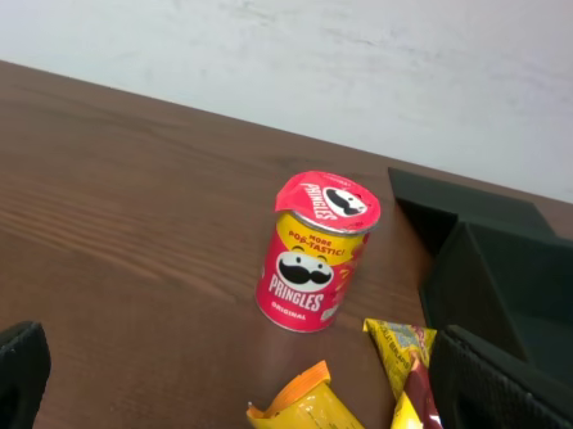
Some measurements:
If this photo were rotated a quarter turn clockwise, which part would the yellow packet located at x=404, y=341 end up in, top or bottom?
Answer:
bottom
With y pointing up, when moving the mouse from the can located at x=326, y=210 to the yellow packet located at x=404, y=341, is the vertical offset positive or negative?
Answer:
negative
